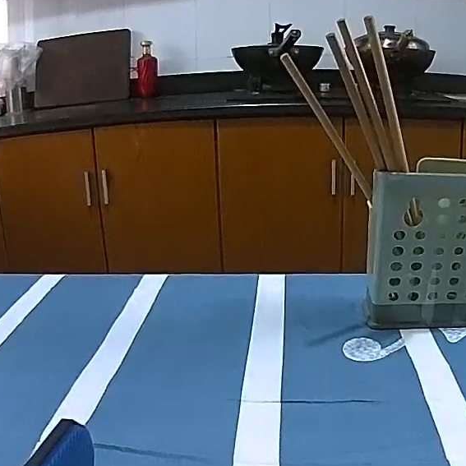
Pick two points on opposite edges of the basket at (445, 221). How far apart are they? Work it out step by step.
Physical size ≈ 15.9 cm
Edge pixels: (441, 326), (449, 158)
Size in pixels = √((449 - 441)² + (326 - 158)²) = 168 px
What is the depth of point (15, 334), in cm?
43.1
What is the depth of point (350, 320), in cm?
47.2
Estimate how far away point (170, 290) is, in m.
0.531
